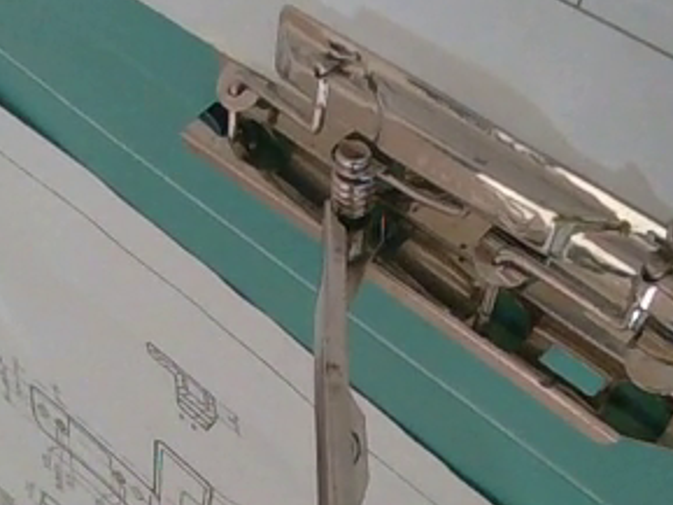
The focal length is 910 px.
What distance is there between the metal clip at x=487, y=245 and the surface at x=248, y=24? Approximately 4.7 cm
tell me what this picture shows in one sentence a close-up of a shiny metal binder-style mechanism with a lever and a coiled spring, on a teal surface with pale sheets around it, one of them printed with line drawings.
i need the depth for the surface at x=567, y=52 Approximately 9.8 cm
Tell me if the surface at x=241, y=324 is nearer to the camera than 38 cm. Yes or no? Yes
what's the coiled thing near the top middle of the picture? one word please spring
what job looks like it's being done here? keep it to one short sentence it's hard to be sure from one photo, but it may be working on a metal binder-style mechanism.
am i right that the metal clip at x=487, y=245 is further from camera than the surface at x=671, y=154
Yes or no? Yes
